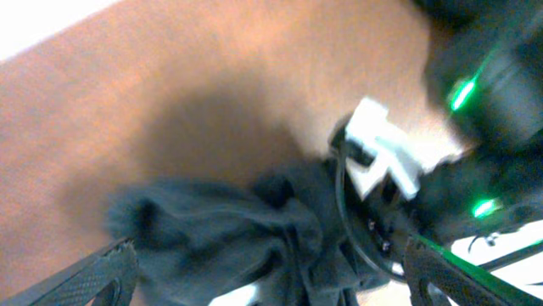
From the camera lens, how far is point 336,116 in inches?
11.73

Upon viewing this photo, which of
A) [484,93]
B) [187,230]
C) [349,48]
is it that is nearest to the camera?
[484,93]

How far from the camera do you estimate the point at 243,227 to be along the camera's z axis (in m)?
0.237

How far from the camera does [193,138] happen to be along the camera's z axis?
267 mm

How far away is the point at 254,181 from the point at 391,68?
0.206 metres

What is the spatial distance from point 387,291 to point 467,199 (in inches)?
6.57

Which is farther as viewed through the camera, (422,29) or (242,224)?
(422,29)

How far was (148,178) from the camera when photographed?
25.6cm

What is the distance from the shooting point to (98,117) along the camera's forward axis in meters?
0.254

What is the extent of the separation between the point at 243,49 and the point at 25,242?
0.263 metres

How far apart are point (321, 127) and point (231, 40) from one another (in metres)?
0.132

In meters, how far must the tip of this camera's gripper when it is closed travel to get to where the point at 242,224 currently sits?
0.147

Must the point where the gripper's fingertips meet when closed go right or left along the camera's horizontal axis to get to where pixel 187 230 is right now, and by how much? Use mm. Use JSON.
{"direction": "left", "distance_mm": 69}

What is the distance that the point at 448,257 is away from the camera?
0.243 ft

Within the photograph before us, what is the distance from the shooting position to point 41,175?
240mm

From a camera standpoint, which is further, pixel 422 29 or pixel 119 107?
pixel 422 29

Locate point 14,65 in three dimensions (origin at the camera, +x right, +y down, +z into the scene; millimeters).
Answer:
(-232, -79, 246)

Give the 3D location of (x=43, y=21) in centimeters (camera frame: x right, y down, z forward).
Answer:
(-21.4, -12.3, 25.5)

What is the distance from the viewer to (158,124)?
26.3cm

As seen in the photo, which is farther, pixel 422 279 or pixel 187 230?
pixel 187 230

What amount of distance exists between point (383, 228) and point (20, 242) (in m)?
0.295

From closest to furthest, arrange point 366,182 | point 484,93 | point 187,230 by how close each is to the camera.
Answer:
point 484,93, point 187,230, point 366,182

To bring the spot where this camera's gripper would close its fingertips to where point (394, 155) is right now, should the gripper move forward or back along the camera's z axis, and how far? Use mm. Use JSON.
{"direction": "forward", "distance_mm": 94}

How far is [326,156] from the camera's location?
0.289 metres

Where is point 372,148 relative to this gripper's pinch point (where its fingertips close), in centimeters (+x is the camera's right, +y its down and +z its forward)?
(7.3, -3.7, 10.3)

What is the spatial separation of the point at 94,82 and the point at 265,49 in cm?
17.0

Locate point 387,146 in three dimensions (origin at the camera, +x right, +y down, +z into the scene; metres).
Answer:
(0.081, -0.005, 0.193)
